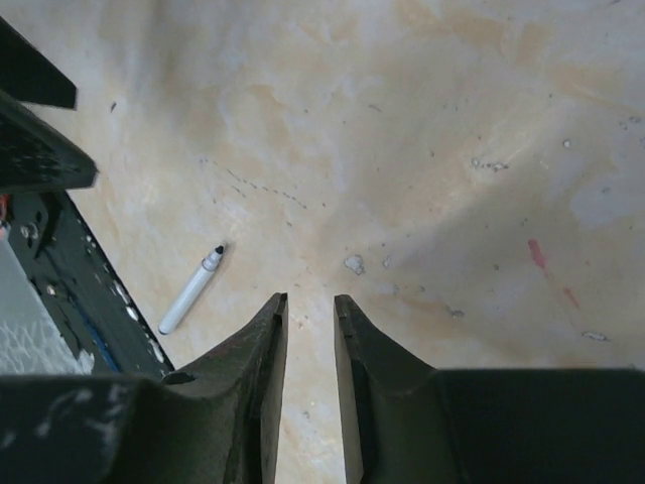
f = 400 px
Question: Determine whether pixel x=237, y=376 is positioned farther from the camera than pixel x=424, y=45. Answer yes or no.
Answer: no

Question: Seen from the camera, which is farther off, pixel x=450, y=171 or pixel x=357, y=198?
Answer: pixel x=357, y=198

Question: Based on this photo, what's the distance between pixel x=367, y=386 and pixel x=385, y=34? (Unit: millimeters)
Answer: 119 mm

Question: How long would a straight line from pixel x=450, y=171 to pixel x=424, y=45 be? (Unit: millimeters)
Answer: 42 mm

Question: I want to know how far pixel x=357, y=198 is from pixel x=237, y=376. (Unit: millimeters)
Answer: 99 mm

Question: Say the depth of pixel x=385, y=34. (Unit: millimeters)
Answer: 136 mm

